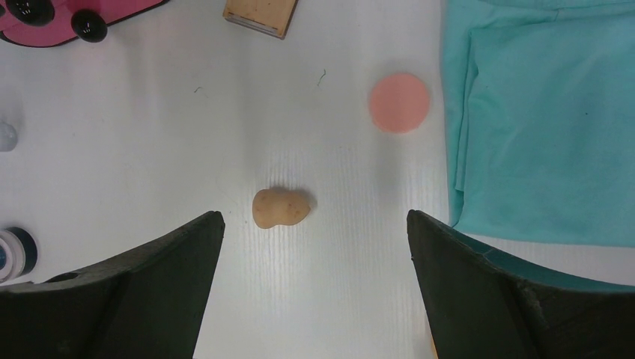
If the hand sits mid-frame, which side of it, left or right, has more room to spare because of the teal cloth seen at 538,55?
=> left
Suppose you trimmed away the right half of the picture. Would most of the teal cloth seen at 538,55 remain?
=> no
